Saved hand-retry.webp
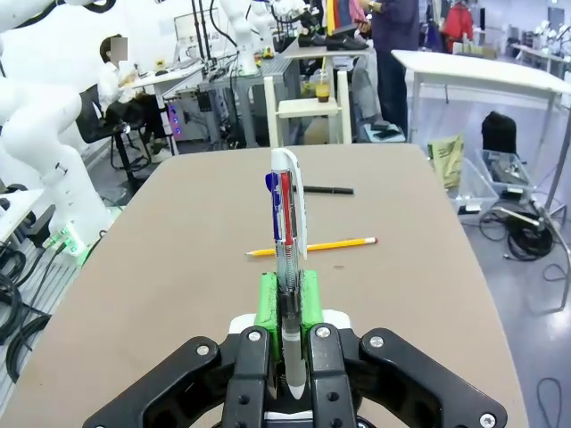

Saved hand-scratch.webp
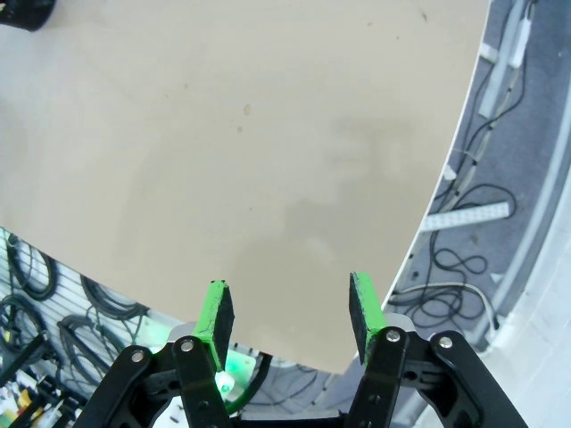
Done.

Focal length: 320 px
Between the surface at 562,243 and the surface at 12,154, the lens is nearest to the surface at 12,154.
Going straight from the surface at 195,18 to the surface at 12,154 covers 0.37 metres.
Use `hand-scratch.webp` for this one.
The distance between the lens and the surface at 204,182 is 0.36 metres.
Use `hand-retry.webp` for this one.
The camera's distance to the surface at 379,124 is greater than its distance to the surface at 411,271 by 1.41 metres.
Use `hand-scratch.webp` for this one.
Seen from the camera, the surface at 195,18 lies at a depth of 0.31 metres.
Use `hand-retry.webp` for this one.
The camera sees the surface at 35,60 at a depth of 1.81 metres.
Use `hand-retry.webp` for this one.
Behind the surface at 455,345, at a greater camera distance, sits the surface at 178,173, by 0.38 metres.
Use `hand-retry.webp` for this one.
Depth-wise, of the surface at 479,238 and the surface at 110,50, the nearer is the surface at 479,238.
